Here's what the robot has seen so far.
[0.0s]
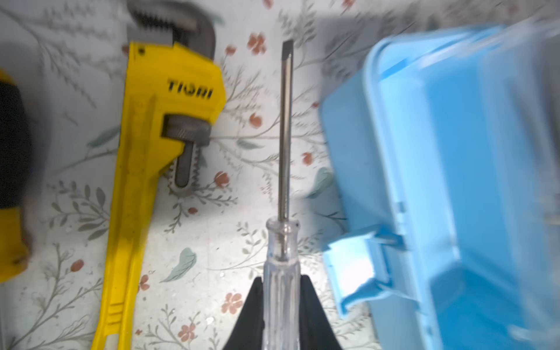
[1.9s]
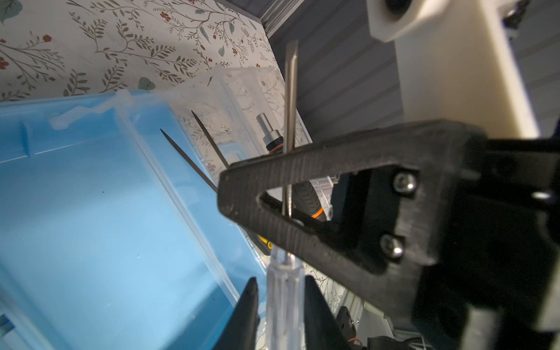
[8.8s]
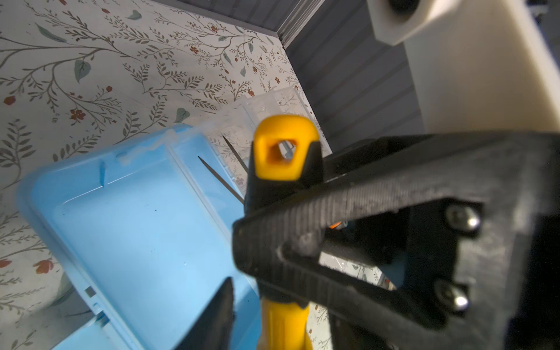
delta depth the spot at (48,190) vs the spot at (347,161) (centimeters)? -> 5.7 cm behind.
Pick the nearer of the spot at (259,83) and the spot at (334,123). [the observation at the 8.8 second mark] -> Looks like the spot at (259,83).
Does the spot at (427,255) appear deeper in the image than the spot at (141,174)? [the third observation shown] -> no
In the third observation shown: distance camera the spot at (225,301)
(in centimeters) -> I'd estimate 7.7 cm.
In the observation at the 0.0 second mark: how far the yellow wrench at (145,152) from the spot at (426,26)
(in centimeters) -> Somewhere around 31.2 cm.
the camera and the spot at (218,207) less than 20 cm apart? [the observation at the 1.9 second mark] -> yes
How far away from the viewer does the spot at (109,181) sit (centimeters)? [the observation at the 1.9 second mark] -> Looks like 21.0 cm.
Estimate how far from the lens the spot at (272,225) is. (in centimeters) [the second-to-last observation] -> Estimated at 7.6 cm.
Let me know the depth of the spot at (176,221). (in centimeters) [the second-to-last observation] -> It's roughly 24.8 cm from the lens.
